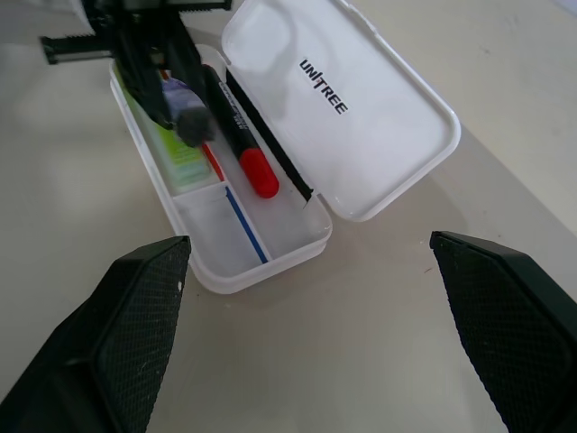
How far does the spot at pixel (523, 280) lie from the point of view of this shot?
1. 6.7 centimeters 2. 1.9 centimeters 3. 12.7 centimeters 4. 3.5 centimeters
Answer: 1. 6.7 centimeters
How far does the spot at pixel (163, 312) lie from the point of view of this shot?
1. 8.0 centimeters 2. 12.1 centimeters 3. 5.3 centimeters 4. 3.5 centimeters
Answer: 1. 8.0 centimeters
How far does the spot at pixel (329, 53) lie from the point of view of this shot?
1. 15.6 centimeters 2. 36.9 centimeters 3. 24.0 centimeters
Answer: 3. 24.0 centimeters
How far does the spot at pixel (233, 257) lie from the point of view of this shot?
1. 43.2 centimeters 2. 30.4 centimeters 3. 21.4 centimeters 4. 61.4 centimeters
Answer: 3. 21.4 centimeters
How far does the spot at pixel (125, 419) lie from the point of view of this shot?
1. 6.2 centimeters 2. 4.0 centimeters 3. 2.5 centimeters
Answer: 1. 6.2 centimeters
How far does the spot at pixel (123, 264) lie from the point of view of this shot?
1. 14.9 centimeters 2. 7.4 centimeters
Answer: 2. 7.4 centimeters
